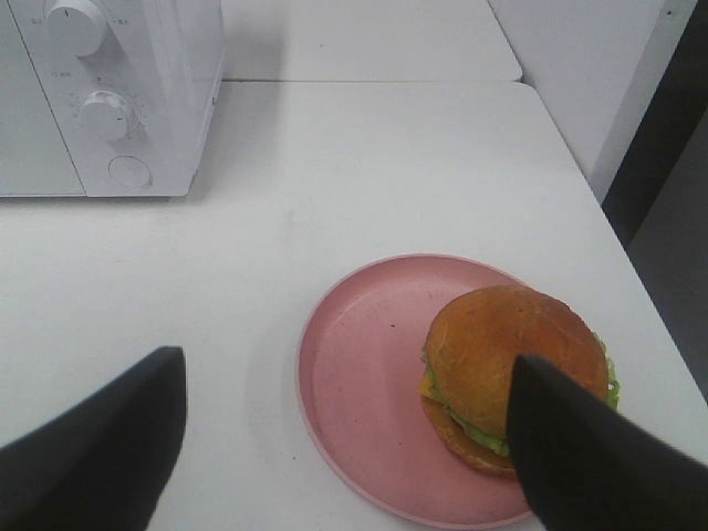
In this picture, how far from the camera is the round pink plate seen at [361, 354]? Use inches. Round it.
16

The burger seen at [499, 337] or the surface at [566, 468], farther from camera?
burger seen at [499, 337]

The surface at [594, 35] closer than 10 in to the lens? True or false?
False.

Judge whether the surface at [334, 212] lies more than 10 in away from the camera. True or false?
True.

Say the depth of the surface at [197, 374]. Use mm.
405

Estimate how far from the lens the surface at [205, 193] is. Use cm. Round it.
55

